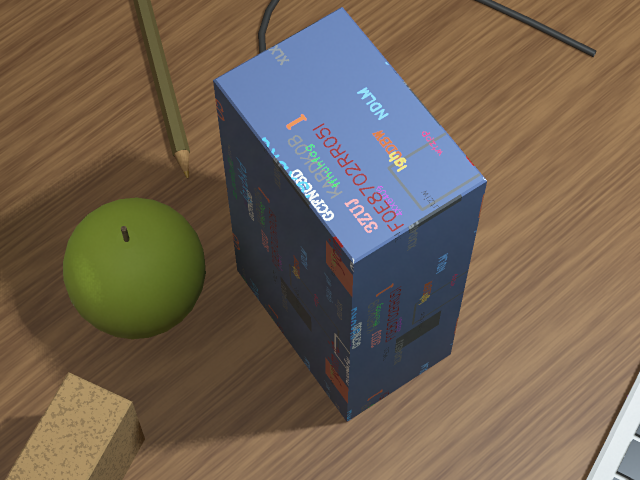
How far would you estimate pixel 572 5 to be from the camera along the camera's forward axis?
72.9 centimetres

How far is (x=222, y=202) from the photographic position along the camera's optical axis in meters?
0.680

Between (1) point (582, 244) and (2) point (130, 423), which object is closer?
(2) point (130, 423)

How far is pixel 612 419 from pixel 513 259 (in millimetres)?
86

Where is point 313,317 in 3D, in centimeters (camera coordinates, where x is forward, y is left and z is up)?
(58.1, 0.3, -3.1)

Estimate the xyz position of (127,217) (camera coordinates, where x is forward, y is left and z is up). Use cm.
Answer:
(61.5, 8.1, 1.0)

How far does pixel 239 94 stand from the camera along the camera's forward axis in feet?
1.691

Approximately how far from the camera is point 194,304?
63.0 centimetres

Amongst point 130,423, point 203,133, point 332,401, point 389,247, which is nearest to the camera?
point 389,247

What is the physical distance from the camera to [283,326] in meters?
0.641

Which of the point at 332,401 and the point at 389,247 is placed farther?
the point at 332,401

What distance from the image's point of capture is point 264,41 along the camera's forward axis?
2.350 ft

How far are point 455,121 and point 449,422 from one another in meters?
0.152

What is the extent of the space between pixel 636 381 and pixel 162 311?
20.6cm

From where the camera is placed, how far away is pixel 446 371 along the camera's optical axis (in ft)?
2.109

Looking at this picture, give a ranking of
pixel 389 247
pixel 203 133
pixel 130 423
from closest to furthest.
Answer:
pixel 389 247, pixel 130 423, pixel 203 133

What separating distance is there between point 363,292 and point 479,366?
0.477 ft

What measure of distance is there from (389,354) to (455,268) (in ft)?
0.184

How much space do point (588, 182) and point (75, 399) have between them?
26.2 cm

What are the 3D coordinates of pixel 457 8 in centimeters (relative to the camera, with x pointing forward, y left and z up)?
(72.9, -6.9, 11.6)

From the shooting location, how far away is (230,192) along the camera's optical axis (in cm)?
59.1

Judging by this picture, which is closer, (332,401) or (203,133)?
(332,401)

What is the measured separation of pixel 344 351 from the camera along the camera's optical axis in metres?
0.565
